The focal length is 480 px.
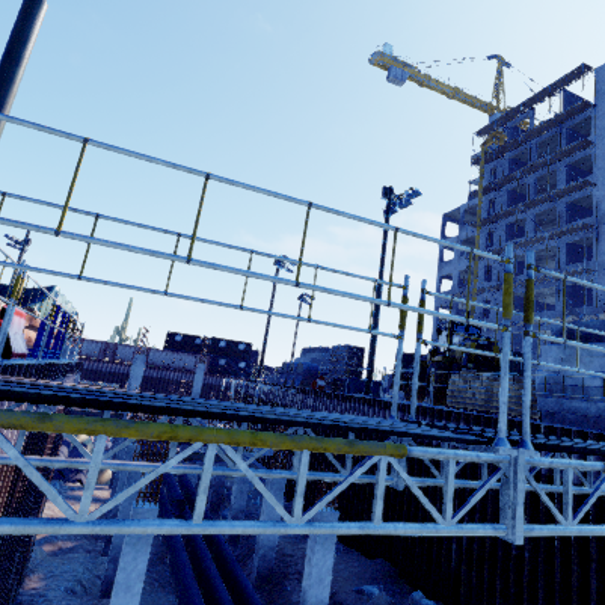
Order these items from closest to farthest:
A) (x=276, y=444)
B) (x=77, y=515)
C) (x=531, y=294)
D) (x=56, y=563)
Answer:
1. (x=77, y=515)
2. (x=276, y=444)
3. (x=531, y=294)
4. (x=56, y=563)

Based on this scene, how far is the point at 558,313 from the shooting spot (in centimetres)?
4142

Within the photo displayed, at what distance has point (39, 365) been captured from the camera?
8640 mm

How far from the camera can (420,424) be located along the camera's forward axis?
4.11m

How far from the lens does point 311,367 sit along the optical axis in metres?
33.4

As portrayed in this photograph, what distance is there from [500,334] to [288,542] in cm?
3354

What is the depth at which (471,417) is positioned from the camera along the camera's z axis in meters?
15.5

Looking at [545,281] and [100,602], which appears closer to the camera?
[100,602]

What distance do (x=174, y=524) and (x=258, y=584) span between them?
1857 cm

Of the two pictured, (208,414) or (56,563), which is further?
(56,563)

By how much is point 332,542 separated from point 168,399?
13119mm

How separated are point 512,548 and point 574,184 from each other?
36553 mm

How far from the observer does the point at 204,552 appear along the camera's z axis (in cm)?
1891

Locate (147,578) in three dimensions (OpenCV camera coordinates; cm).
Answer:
(-605, 1097, 2157)

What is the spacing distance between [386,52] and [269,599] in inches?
2687

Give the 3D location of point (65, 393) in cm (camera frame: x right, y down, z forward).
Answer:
(-117, 44, 264)

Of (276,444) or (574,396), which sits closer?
(276,444)

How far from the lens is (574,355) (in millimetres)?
12892

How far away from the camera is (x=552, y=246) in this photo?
43.0 meters

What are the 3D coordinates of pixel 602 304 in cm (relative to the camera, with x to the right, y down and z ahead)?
(2473, 8, 3728)

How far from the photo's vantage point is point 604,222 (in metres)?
38.1

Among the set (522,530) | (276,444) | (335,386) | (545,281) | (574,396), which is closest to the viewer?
(276,444)

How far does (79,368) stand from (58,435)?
2237mm
